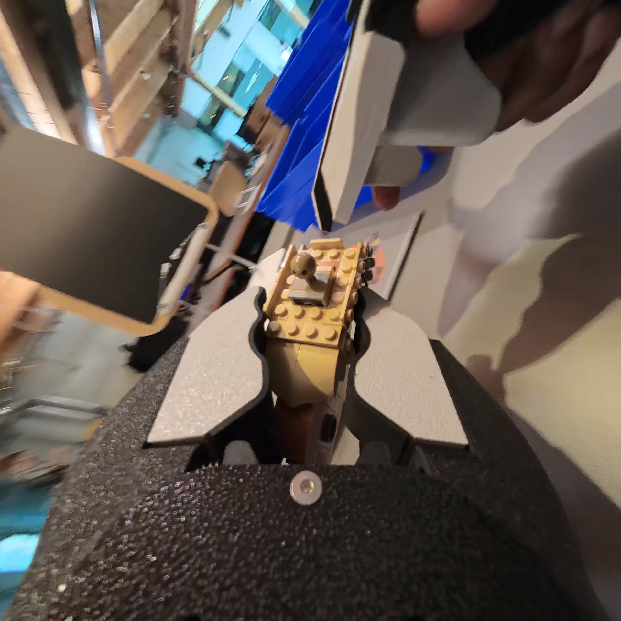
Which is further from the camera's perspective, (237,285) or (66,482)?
(237,285)

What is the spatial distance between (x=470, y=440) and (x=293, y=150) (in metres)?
0.55

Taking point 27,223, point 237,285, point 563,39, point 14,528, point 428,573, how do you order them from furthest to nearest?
point 14,528, point 237,285, point 27,223, point 563,39, point 428,573

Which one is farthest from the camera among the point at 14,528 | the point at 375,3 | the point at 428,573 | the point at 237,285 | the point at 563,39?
the point at 14,528

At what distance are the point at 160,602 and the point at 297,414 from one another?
0.06m

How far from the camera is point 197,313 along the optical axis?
2105mm

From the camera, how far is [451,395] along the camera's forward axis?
7.2cm

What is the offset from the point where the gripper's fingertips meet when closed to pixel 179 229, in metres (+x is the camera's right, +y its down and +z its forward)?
(-0.283, -0.163, 0.418)

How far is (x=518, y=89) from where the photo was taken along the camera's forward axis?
119 mm

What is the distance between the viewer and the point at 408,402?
7.0 centimetres

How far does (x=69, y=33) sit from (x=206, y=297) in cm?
270.7

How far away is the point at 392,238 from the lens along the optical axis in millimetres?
273

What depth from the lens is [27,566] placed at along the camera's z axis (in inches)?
161.79

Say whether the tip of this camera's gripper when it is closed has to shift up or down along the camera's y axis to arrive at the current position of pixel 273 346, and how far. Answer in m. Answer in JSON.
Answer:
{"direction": "down", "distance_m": 0.025}

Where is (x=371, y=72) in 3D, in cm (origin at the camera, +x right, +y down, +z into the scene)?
(1.9, -7.5, 8.2)

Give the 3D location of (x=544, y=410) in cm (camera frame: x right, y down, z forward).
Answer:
(11.4, 4.8, 12.6)

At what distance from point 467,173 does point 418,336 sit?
215 millimetres

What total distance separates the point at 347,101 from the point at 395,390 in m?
0.10

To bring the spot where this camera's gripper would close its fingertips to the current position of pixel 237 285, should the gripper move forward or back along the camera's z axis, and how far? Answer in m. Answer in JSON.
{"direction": "forward", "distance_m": 1.921}

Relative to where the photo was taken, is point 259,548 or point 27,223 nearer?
point 259,548

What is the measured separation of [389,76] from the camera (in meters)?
0.08

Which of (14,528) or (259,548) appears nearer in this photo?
(259,548)

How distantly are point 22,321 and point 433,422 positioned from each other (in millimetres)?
7274

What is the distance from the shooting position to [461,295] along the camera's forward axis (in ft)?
0.61

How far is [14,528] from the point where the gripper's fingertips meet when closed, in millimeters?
7422

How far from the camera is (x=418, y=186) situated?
28.0 centimetres

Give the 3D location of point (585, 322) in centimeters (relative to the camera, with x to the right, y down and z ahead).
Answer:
(13.5, 0.6, 12.7)
